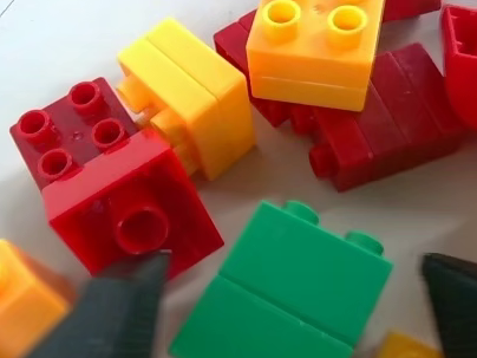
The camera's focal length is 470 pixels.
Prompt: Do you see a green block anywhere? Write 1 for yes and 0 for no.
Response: 1

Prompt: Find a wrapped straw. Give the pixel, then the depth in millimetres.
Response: The camera can't see the wrapped straw from here.

